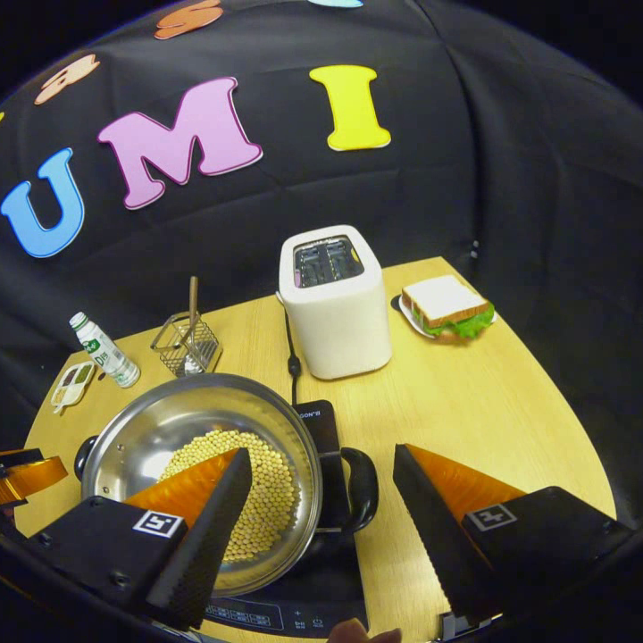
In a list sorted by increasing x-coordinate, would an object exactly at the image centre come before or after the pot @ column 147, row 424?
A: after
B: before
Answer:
A
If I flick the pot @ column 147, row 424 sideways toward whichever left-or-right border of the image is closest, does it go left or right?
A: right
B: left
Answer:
B
